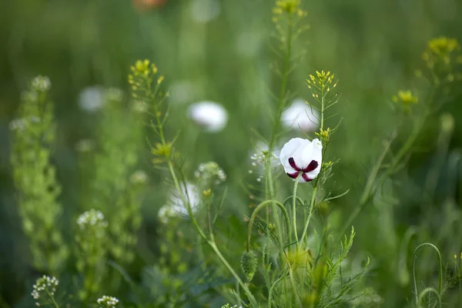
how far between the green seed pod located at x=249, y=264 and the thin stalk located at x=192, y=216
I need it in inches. 2.3 inches or so.
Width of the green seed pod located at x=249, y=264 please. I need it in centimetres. About 1.1 centimetres across.
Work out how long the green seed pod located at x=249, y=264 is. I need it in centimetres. Estimated 1.9 centimetres.
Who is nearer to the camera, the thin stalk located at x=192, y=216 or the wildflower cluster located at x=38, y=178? The thin stalk is nearer.
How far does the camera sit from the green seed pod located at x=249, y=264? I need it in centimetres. The camera is 57.4 centimetres from the green seed pod located at x=249, y=264.
